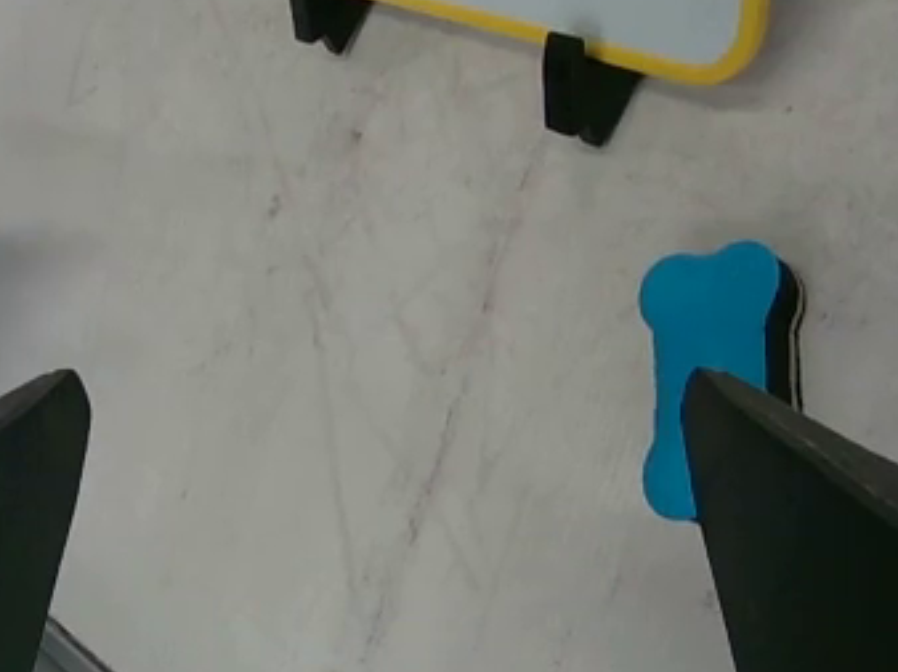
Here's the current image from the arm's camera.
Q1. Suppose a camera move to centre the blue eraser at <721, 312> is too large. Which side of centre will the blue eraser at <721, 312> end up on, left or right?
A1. left

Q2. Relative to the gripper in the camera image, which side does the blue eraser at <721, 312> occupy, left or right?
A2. right

